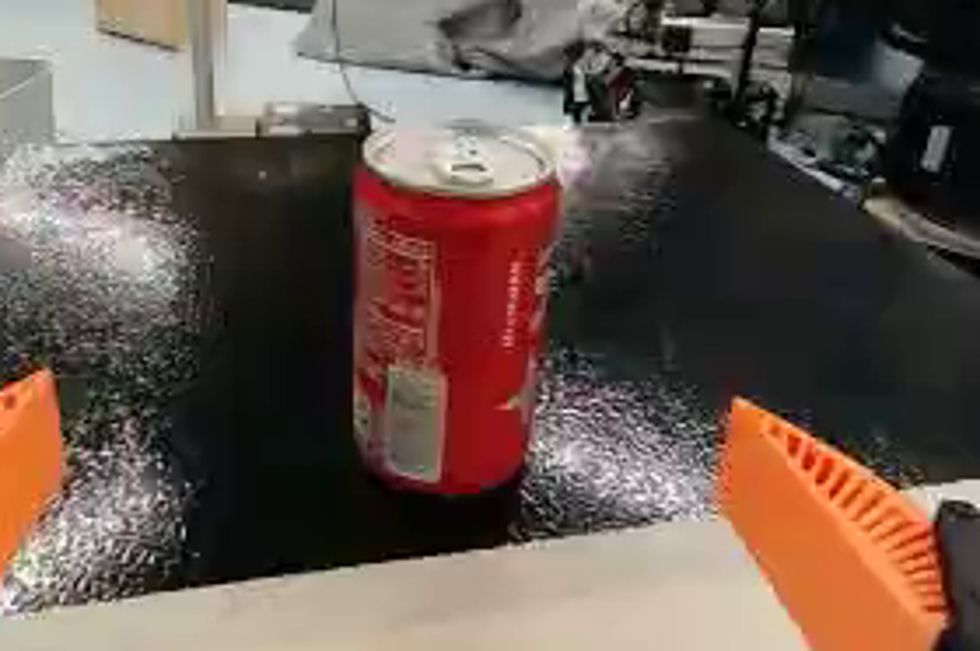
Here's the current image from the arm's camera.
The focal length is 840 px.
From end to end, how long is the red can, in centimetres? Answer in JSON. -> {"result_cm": 11.2}
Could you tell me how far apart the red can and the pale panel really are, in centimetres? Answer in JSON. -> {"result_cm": 3.7}
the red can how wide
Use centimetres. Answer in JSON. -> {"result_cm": 5.3}
